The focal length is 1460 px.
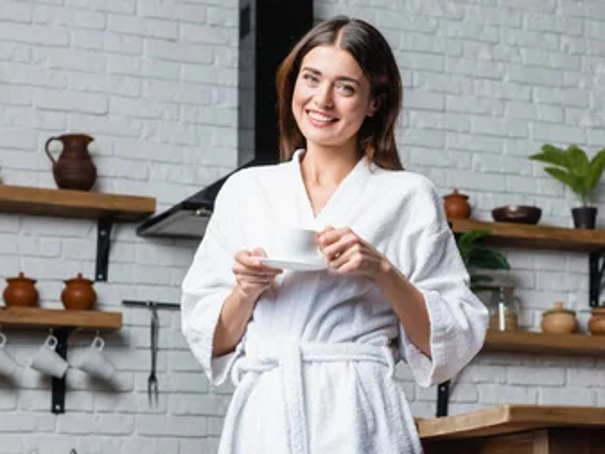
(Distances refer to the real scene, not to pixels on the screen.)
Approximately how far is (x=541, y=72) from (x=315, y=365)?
400 centimetres

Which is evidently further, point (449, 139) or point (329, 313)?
point (449, 139)

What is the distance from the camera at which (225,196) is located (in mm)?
2048

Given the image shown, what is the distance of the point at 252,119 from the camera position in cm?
480

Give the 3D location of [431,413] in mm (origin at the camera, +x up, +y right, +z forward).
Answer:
(-683, 473, 5318)

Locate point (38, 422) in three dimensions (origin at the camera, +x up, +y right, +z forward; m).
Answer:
(-0.64, -0.86, 4.79)

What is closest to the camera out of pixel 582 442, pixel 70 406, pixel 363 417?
pixel 363 417

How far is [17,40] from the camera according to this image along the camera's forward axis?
498cm

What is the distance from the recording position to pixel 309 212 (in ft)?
6.50

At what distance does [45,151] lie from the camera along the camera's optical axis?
16.1 feet

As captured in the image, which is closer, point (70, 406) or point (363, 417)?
point (363, 417)

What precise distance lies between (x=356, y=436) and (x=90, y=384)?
124 inches

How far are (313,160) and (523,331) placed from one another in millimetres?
3455

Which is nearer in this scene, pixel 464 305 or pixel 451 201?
pixel 464 305

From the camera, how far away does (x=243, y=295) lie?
1.85 m

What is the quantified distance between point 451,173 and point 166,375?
1346mm

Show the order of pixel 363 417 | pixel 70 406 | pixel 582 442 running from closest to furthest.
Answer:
pixel 363 417 < pixel 582 442 < pixel 70 406

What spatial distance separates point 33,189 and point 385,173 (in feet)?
9.44

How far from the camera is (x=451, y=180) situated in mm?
5468

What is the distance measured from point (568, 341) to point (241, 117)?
57.2 inches

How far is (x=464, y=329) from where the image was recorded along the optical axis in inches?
74.6

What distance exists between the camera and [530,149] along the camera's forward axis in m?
5.63

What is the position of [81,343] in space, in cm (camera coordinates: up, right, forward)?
(-39, -74, 489)
